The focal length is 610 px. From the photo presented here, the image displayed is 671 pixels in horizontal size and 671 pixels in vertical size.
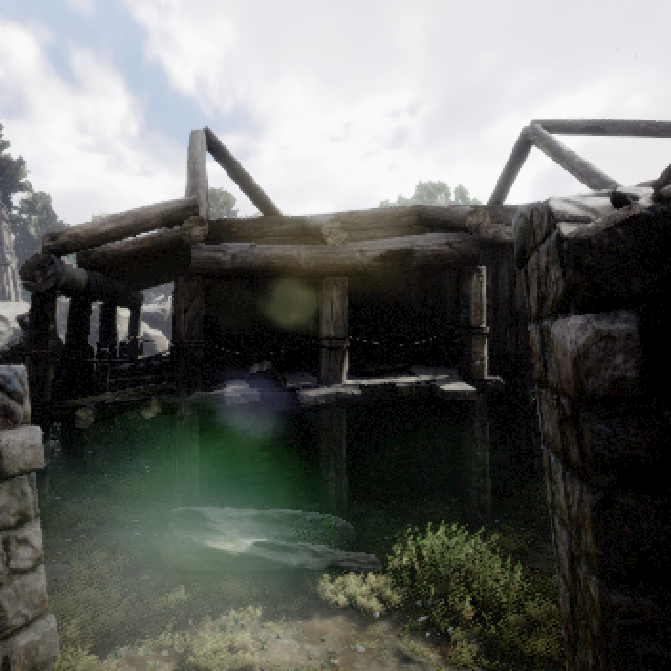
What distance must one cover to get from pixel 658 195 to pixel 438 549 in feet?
22.5

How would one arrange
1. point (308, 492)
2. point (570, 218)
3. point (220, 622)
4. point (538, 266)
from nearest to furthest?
point (570, 218) < point (538, 266) < point (220, 622) < point (308, 492)

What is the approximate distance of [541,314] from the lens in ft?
9.95

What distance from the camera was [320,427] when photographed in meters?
9.63

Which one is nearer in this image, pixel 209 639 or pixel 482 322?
pixel 209 639

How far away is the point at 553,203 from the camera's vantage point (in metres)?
2.59

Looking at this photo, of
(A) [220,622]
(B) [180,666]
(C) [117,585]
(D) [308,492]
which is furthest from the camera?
(D) [308,492]

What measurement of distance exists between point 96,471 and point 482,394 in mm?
7531

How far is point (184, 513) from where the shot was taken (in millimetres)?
8215

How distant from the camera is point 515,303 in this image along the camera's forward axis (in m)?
12.6

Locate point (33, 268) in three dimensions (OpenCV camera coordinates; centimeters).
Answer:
(-450, -99, 870)

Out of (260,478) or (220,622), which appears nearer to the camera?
(220,622)

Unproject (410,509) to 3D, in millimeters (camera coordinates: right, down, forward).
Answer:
(1271, 3090, 10935)

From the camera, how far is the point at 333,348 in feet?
31.4

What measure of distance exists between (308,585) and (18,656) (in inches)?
180

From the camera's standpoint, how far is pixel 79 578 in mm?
7507

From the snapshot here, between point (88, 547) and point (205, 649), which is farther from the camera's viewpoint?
point (88, 547)

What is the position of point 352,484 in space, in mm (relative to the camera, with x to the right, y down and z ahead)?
(285, 2887, 11812)

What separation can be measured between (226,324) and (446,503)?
5.28 metres

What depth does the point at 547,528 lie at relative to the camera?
414 inches

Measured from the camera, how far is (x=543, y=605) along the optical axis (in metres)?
7.90

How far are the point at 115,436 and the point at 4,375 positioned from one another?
10.6m

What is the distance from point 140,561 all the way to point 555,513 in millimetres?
6689
